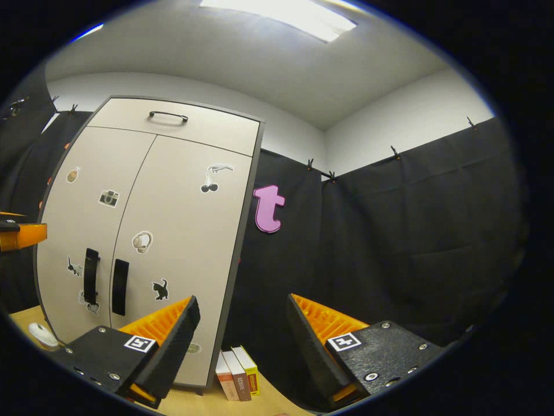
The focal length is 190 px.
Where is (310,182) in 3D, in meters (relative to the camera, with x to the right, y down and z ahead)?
(0.223, -0.188, 1.176)

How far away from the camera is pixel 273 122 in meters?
2.238

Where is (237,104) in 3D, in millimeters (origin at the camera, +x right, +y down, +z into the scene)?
(-460, -1584, 2083)

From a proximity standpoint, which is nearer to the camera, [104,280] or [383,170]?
[104,280]

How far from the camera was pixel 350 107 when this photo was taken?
2.027 metres

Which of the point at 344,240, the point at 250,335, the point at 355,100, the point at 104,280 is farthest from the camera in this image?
the point at 355,100

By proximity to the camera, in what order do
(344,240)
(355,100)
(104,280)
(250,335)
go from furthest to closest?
(355,100)
(344,240)
(250,335)
(104,280)

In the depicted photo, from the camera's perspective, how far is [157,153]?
366mm

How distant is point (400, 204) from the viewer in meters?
0.777

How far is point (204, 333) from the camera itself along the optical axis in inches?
12.01

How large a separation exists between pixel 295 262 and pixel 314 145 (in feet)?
6.980

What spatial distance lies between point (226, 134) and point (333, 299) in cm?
98.6

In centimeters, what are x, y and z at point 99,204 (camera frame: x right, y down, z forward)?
(-39.6, -1.2, 27.1)

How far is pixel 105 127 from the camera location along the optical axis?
31.2 cm

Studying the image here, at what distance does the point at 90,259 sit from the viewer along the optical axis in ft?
0.705

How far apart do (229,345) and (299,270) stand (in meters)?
0.595

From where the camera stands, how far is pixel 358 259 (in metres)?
0.856

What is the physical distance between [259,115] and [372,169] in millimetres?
1829

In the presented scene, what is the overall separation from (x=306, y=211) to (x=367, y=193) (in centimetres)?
39.3

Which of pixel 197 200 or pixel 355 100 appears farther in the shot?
pixel 355 100

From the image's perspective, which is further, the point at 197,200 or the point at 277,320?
the point at 277,320

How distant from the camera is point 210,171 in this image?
1.365 ft

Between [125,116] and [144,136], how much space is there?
0.457 ft
